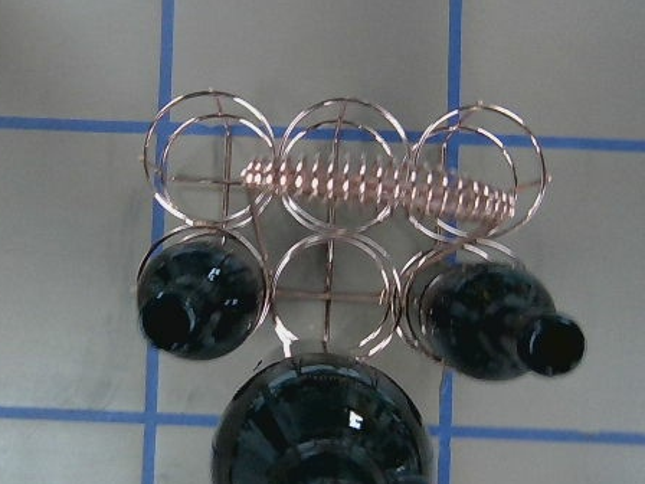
does point (160, 450) sit closer to the lens than the held bottle seen at (314, 432) does
[A] Yes
[B] No
-> B
Checking: how far is point (573, 127) from my camera right now?
[A] 145.2 centimetres
[B] 90.0 centimetres
[C] 234.1 centimetres
[D] 55.8 centimetres
-> D
Tell me the distance from the viewpoint to point (196, 192).
[A] 54.2 centimetres
[B] 114.3 centimetres
[C] 12.2 centimetres
[D] 25.7 centimetres
-> A
